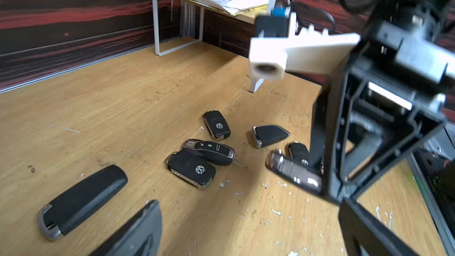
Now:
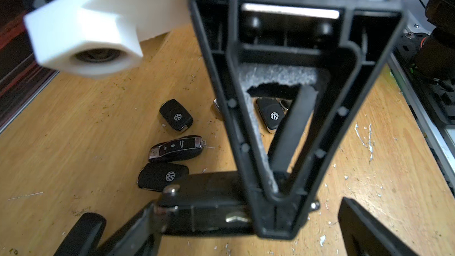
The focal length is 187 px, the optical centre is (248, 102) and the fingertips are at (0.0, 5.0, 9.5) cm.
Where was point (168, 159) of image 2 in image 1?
[201, 155]
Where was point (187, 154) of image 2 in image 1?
[219, 158]
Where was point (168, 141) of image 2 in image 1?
[204, 140]
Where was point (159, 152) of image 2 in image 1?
[195, 146]
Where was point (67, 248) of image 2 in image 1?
[87, 186]
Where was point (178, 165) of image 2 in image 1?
[208, 164]
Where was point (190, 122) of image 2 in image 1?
[227, 135]
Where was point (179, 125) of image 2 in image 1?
[218, 133]
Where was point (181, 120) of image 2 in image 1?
[221, 130]
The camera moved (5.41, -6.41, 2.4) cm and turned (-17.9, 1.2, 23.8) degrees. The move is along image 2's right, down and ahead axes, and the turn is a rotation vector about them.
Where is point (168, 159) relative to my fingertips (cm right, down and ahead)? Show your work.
Match in image 1: (201, 155)
Lens distortion: small
Without the rotation = (201, 155) rotated by (17.9, -1.2, -23.8) degrees = (212, 111)
Parallax in y = 111 - 159 = -48 px
Pixels from centre = 111 - 102 = 9 px
Depth = (focal length * move down - pixels from centre * move ahead) / parallax = (187 * (-6.41) - 9 * 2.4) / (-48) = (-1198.67 - 21.6) / (-48) = -1220.27 / (-48) = 25.4 cm
Right of the camera: about -10.8 cm
Down from the camera: about 7.3 cm
From the fingertips = (right, down, depth) - fingertips = (-10.8, 7.3, 25.4) - (0.0, 5.0, 9.5) = (-10.8, 2.3, 15.9) cm
Between the fingers? no
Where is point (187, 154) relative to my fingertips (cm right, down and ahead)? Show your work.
Match in image 1: (219, 158)
Lens distortion: small
Without the rotation = (219, 158) rotated by (17.9, -1.2, -23.8) degrees = (229, 107)
Parallax in y = 107 - 154 = -47 px
Pixels from centre = 107 - 102 = 5 px
Depth = (focal length * move down - pixels from centre * move ahead) / parallax = (187 * (-6.41) - 5 * 2.4) / (-47) = (-1198.67 - 12) / (-47) = -1210.67 / (-47) = 25.8 cm
Right of the camera: about -8.4 cm
Down from the camera: about 6.7 cm
From the fingertips = (right, down, depth) - fingertips = (-8.4, 6.7, 25.8) - (0.0, 5.0, 9.5) = (-8.4, 1.7, 16.3) cm
Between the fingers? no
